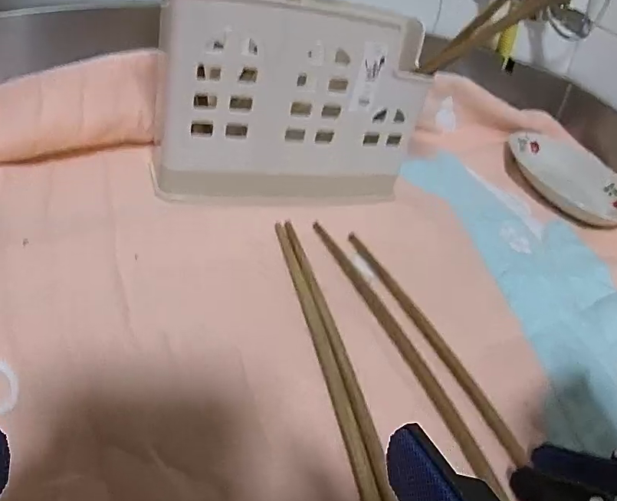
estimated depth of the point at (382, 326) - 0.260 m
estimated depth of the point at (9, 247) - 0.230 m
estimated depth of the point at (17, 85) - 0.286 m
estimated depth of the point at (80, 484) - 0.145 m
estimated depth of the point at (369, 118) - 0.322 m
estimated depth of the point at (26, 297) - 0.207 m
